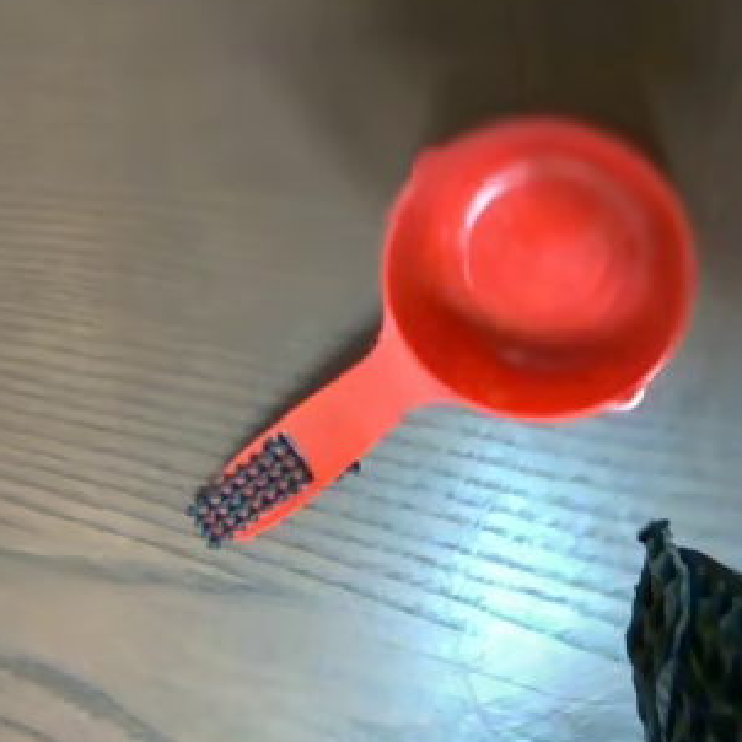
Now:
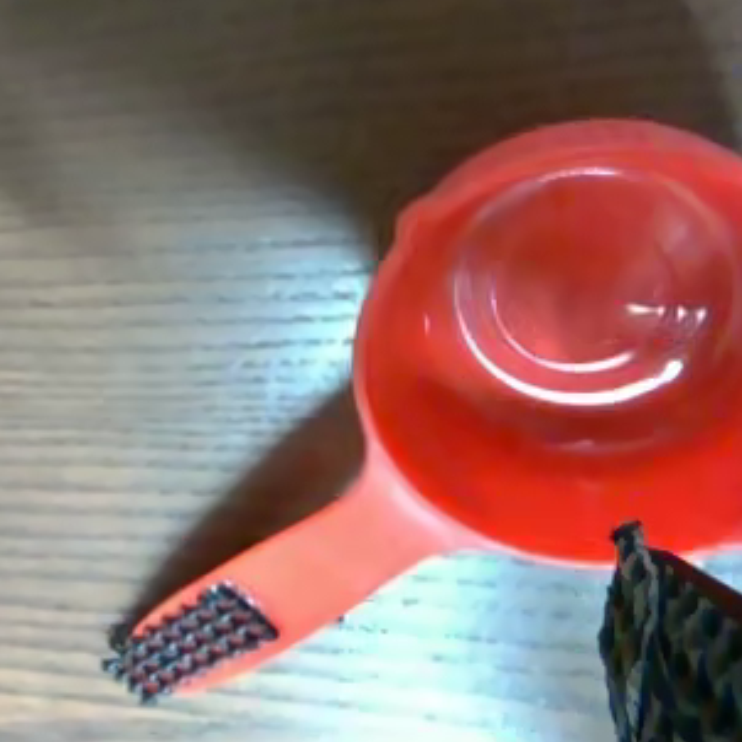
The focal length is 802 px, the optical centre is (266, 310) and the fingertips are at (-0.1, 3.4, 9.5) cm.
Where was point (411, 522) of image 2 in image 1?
[408, 376]
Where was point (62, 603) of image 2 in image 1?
[166, 464]
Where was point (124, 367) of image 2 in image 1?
[253, 269]
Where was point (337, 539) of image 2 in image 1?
[359, 390]
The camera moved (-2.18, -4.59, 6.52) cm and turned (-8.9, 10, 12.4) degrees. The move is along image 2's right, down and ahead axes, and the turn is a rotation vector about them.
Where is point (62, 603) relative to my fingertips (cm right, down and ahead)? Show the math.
In image 1: (166, 464)
Lens distortion: small
With the camera's turn undone = (166, 464) rotated by (8.9, -10, -12.4) degrees = (47, 375)
Parallax in y = 375 - 603 = -228 px
Pixels from centre = 375 - 310 = 65 px
Depth = (focal length * move down - pixels from centre * move ahead) / parallax = (802 * (-4.59) - 65 * 6.52) / (-228) = (-3681.18 - 423.8) / (-228) = -4104.98 / (-228) = 18.0 cm
Right of the camera = (x - centre x) * depth / focal length = (62 - 266) * 18.0 / 802 = -4.6 cm
Down from the camera = (y - centre y) * depth / focal length = (603 - 310) * 18.0 / 802 = 6.6 cm
From the fingertips = (right, down, depth) - fingertips = (-4.6, 6.6, 18.0) - (-0.1, 3.4, 9.5) = (-4.5, 3.2, 8.5) cm
Would closing now pinch that exact spot? no
